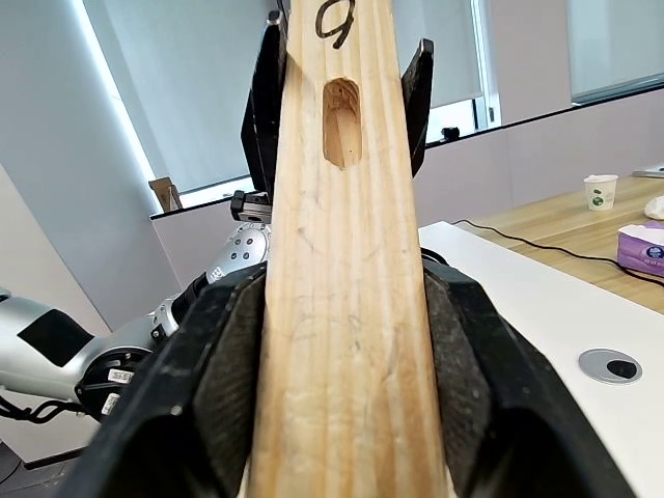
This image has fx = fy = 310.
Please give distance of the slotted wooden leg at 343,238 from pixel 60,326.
36.0 cm
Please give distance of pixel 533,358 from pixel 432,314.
2.2 cm
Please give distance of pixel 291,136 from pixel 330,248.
4.0 cm
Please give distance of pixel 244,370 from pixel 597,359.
47.4 cm
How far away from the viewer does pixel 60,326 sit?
30.6 cm
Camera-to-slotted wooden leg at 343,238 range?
8.2 cm
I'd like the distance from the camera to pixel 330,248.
8.1 cm
